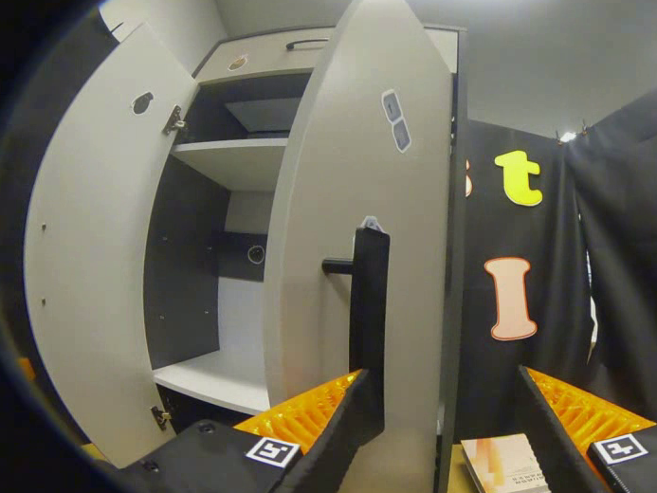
In this image, the depth of pixel column 459, row 195 is roughly 14.2 inches.
In this image, the depth of pixel column 552, row 84 is roughly 37.1 inches.
Looking through the camera, pixel column 539, row 141 is about 39.3 inches away.
As far as I can tell, pixel column 591, row 411 is 2.5 inches from the camera.
The scene depth at pixel column 576, row 331 is 29.2 inches.
In this photo, of pixel column 420, row 271 and pixel column 632, row 234, the one closer to the camera is pixel column 420, row 271.
